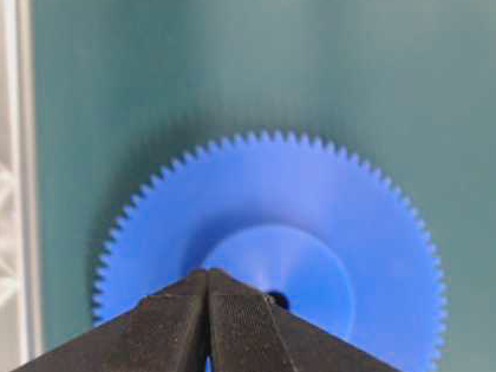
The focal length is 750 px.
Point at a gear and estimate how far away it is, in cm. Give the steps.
Position in the image: (297, 216)
Edges: (124, 214), (440, 277)
Span in pixels = √((440 − 124)² + (277 − 214)²) = 322 px
Real span ≈ 12.1 cm
Depth = focal length × real span / span in pixels = 750 × 12.1 / 322 = 28.2 cm
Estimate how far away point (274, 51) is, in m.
0.30
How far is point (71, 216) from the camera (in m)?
0.29
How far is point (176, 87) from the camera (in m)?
0.29
